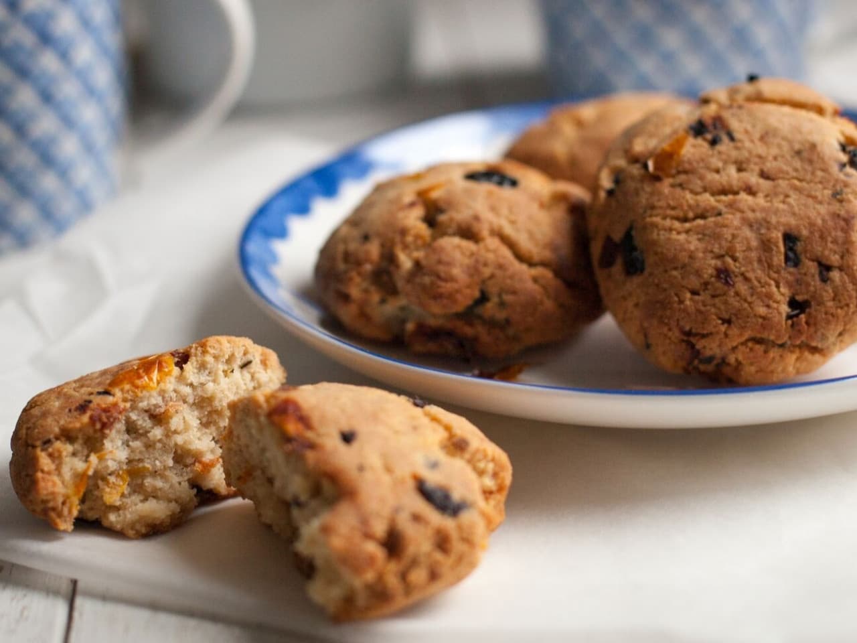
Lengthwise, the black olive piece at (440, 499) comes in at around 1.1 centimetres.
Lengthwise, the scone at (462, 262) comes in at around 7.2 centimetres.
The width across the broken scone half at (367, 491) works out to 5.8 centimetres.
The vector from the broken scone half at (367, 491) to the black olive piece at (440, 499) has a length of 1.6 centimetres.
